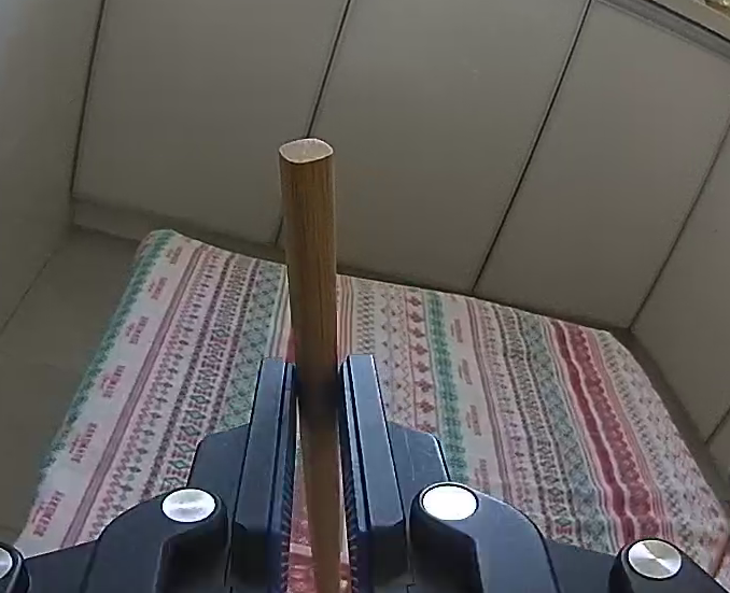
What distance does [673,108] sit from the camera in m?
1.16

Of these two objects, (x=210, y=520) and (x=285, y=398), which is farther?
(x=285, y=398)

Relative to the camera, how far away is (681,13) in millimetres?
1051

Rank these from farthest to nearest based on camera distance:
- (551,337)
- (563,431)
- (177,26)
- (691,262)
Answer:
(691,262) > (177,26) > (551,337) > (563,431)

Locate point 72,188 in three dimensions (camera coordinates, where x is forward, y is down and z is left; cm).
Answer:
(116.1, -19.4, 55.4)

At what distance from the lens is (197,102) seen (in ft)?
3.58

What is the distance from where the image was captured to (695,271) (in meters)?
1.25

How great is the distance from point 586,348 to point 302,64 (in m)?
0.66

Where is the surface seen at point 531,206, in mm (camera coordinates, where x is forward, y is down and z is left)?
(1253, -169, -324)

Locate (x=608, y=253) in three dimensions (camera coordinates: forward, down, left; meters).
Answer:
(1.329, -0.079, -0.513)

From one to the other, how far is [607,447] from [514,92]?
713 millimetres

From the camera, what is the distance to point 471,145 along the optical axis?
3.854ft

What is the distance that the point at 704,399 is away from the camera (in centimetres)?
115.9

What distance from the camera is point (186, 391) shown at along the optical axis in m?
0.52

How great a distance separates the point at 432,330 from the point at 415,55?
0.57 meters

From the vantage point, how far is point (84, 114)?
1.08 meters

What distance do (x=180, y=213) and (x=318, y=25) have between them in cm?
43.6

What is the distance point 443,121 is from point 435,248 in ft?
0.85

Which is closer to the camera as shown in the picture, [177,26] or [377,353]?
[377,353]

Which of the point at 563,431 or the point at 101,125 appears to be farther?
the point at 101,125

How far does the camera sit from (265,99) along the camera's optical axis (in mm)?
1098

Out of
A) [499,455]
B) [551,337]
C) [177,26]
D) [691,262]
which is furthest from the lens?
[691,262]

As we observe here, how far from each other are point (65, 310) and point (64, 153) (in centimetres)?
27.3
